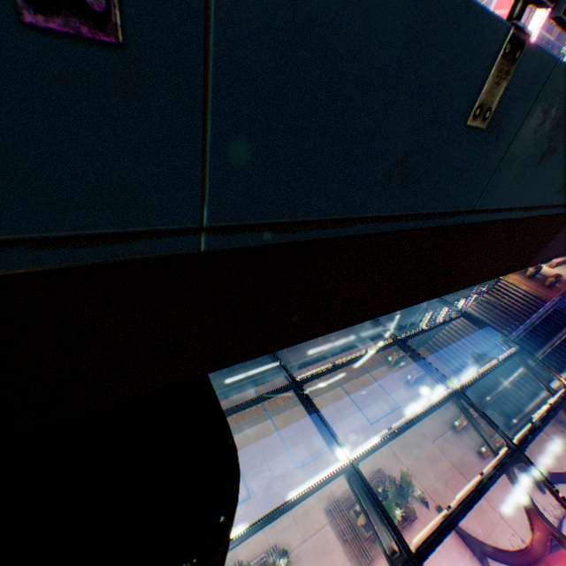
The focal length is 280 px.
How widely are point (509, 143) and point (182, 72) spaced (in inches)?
114

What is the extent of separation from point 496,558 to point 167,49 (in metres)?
21.2

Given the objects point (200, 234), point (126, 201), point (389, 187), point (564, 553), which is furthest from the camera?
point (564, 553)

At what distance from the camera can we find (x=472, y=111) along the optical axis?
2.05 m

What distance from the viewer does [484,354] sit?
80.5 feet

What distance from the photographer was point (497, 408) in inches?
873

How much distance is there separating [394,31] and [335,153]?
61 cm

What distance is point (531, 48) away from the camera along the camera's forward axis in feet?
6.56

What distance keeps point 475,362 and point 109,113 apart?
29834 millimetres

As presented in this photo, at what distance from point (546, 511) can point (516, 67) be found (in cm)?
2485

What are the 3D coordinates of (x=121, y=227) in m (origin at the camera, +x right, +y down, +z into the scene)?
(-0.73, -0.25, 1.29)

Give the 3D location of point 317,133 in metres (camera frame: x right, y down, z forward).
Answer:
(0.19, -0.80, 1.52)

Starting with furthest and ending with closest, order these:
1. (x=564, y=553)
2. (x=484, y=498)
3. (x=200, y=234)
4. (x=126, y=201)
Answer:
(x=484, y=498)
(x=564, y=553)
(x=200, y=234)
(x=126, y=201)

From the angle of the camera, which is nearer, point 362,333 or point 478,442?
point 478,442

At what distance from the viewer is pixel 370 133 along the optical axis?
1.71 m

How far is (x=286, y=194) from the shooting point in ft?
5.37

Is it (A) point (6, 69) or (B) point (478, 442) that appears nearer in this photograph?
(A) point (6, 69)

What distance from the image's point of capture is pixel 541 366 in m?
16.4

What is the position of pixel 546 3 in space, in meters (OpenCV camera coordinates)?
(1.52, -1.61, 1.63)

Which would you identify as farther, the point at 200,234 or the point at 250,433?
the point at 250,433

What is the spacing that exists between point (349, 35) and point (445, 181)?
60.0 inches

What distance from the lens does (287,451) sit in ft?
54.9

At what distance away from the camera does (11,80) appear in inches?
34.7
